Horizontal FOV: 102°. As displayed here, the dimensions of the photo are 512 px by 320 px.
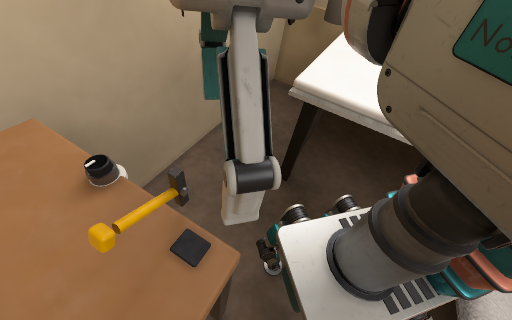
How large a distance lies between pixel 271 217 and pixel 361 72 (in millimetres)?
928

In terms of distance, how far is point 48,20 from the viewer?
60.3 centimetres

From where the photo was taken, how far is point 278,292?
101.7 cm

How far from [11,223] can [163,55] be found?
0.882 metres

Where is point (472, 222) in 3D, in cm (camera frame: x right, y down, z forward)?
(31.5, 9.1, 30.6)

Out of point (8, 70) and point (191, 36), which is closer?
point (8, 70)

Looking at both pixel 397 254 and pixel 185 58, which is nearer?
pixel 397 254

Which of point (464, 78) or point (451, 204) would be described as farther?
point (451, 204)

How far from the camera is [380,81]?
349 mm

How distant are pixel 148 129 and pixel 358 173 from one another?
1.476m

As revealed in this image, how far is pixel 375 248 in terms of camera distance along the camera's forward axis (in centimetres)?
44.2

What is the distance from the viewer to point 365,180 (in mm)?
1581

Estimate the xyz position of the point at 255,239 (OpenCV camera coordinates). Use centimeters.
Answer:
(-0.3, 44.4, 117.3)

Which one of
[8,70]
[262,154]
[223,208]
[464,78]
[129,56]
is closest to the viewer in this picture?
[262,154]

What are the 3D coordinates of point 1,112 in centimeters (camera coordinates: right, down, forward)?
(-73.1, -13.6, 60.4)

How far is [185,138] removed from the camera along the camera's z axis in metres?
1.455

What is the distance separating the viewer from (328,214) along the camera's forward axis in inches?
34.57

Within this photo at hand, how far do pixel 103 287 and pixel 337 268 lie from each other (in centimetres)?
52.9

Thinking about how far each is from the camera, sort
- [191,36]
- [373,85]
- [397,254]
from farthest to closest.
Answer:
1. [191,36]
2. [373,85]
3. [397,254]

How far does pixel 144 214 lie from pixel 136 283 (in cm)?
11.7

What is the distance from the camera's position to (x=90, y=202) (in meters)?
0.389

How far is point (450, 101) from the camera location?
254 mm

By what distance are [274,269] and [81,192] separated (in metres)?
0.887
